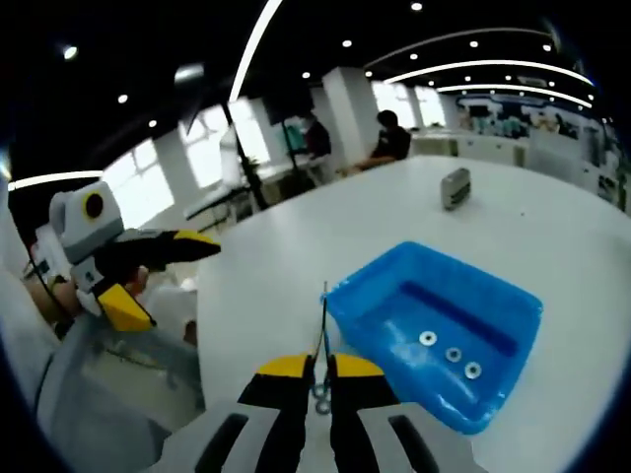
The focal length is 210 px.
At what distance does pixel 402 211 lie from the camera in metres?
0.418

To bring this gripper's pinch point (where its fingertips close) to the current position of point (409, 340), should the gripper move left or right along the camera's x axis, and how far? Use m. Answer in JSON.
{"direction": "right", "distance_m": 0.081}

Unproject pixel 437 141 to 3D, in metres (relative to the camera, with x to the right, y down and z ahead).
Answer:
(1.846, -1.725, 2.533)

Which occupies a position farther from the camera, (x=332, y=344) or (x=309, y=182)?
(x=309, y=182)

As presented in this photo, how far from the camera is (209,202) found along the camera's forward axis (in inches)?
27.48

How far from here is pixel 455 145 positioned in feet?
7.837

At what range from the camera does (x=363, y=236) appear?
14.59 inches

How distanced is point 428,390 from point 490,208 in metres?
0.421

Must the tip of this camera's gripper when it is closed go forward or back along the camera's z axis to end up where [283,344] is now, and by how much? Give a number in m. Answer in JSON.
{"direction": "forward", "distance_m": 0.086}

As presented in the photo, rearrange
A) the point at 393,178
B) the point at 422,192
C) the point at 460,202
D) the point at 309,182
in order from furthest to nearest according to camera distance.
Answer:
1. the point at 309,182
2. the point at 393,178
3. the point at 422,192
4. the point at 460,202

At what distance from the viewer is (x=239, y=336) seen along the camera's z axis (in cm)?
23.6

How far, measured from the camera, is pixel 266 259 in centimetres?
39.6

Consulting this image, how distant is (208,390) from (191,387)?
3.5cm

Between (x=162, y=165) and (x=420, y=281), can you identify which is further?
(x=162, y=165)

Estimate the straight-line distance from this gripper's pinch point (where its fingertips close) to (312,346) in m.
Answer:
0.083

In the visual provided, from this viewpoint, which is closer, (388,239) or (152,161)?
(388,239)

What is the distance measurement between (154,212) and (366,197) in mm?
4211

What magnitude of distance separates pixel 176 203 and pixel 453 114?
25.723ft

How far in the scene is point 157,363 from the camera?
0.164 m

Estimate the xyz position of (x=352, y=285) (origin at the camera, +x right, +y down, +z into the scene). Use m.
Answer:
(0.032, 0.031, 0.193)

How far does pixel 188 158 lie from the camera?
3.081 meters

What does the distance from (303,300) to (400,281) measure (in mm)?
125

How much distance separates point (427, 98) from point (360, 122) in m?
3.495

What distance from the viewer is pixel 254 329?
0.241 m

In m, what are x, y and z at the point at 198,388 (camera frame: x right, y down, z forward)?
(-0.146, 0.167, 0.183)

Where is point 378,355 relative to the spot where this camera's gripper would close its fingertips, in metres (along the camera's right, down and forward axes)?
(0.039, 0.013, 0.008)

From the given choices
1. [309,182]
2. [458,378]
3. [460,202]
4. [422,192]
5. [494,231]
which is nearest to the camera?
[458,378]
